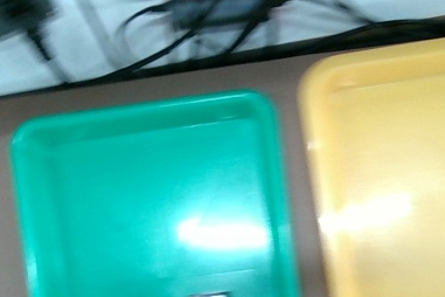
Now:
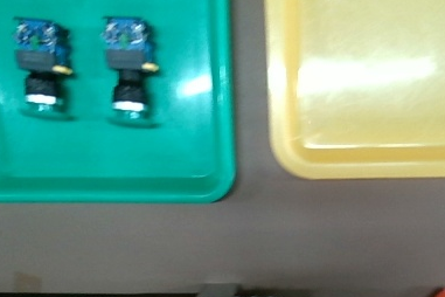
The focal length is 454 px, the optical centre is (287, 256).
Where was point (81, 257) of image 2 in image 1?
out of view
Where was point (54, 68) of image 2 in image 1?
out of view
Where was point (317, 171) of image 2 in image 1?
out of view
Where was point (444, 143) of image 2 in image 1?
out of view
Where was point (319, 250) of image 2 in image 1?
out of view
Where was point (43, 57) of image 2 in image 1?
out of view
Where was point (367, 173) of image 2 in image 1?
out of view
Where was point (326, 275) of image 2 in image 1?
out of view
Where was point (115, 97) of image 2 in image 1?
out of view
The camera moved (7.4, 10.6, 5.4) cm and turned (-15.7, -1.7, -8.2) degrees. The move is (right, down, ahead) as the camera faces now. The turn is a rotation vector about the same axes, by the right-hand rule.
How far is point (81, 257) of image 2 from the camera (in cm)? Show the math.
Match in image 1: out of view, so can't triangulate
Depth by eye ≈ 45.1 cm
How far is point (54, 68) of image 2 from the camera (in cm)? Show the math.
Match in image 1: out of view, so can't triangulate
Depth by eye ≈ 37.8 cm
